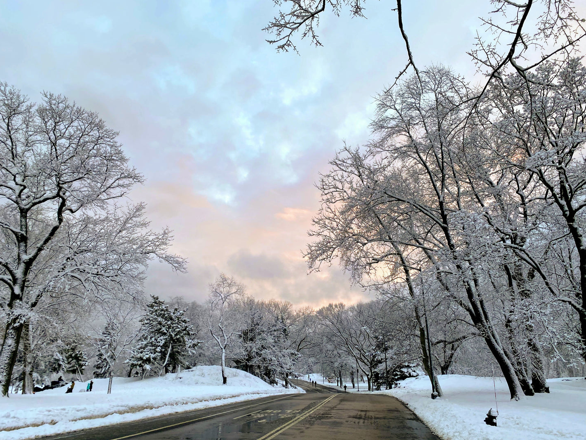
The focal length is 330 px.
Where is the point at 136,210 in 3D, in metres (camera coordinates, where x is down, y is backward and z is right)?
(-0.46, -16.18, -7.69)

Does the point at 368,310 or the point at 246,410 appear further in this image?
the point at 368,310

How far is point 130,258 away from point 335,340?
1755 inches

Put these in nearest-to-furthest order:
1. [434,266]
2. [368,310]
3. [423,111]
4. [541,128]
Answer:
[541,128] < [434,266] < [423,111] < [368,310]

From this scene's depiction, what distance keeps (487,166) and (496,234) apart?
311 centimetres

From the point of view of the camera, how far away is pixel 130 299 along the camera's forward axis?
608 inches

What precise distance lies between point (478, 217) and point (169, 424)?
1173 cm

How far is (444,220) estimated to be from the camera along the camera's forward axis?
46.9 feet

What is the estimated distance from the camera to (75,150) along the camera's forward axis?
14.0m

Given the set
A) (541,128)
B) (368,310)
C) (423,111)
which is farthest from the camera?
(368,310)

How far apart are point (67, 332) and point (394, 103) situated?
22.3 metres

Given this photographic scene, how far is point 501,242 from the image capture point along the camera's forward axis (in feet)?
34.0

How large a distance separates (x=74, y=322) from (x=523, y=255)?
2252 cm

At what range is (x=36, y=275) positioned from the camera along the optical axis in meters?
17.0

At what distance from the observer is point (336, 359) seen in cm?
6568

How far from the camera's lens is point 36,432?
8.98 metres

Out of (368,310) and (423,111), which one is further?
(368,310)

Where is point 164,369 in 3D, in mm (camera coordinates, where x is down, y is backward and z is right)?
(23536, -51983, -20187)

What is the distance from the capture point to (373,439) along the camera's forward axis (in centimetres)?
813

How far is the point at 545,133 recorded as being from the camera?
9221 mm

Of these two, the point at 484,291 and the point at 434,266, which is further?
the point at 484,291

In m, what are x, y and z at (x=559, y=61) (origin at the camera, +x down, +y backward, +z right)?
(-3.54, -7.38, 5.98)

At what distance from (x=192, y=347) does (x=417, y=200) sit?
46.8 metres
